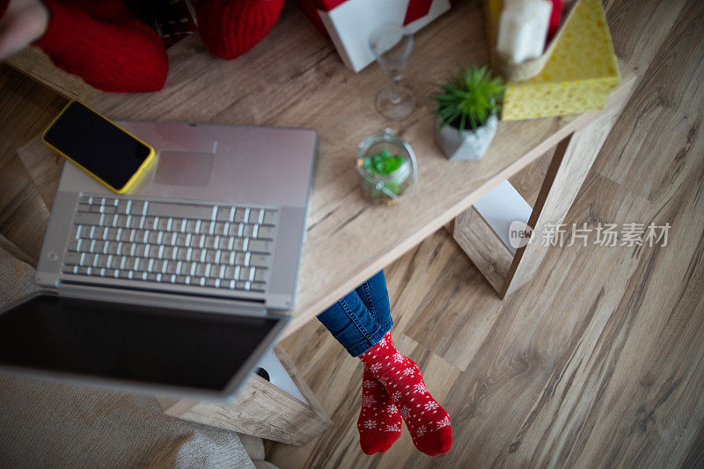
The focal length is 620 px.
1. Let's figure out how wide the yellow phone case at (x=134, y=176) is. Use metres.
0.079 m
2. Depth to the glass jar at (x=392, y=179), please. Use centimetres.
78.1 cm
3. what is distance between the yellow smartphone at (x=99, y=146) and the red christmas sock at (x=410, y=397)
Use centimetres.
74.4 cm
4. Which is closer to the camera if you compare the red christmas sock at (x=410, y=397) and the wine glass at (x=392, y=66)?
the wine glass
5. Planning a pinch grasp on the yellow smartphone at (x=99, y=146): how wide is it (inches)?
3.0 in
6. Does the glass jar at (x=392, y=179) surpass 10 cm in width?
no
